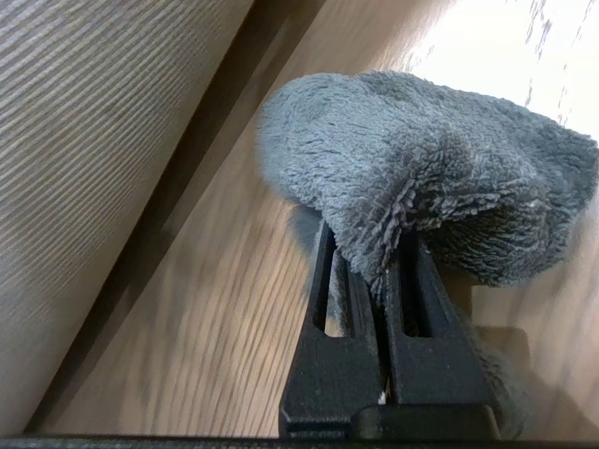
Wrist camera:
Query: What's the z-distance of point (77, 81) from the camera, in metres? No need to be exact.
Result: around 0.18 metres
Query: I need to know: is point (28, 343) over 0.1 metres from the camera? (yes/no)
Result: yes
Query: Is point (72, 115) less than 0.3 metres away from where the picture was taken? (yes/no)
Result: yes
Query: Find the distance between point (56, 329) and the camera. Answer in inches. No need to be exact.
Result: around 10 inches
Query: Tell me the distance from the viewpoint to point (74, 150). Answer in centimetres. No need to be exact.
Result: around 19 centimetres
